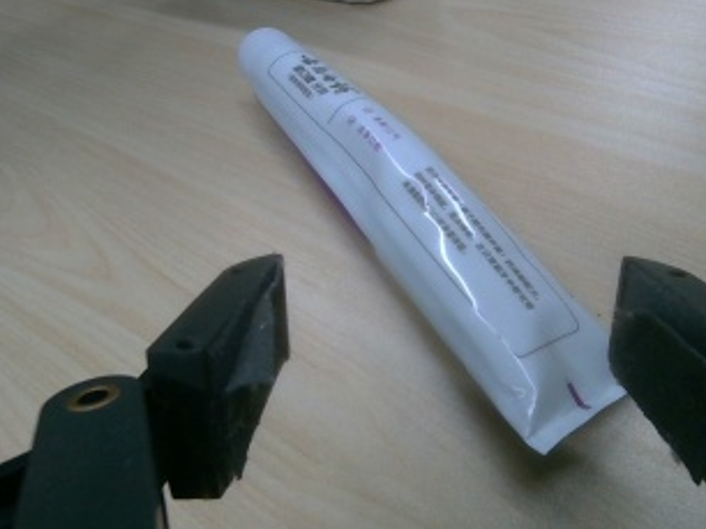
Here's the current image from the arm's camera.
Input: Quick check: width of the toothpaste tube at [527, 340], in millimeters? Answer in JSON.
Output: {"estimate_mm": 31}
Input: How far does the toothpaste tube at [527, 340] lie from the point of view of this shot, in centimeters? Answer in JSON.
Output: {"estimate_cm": 11.8}
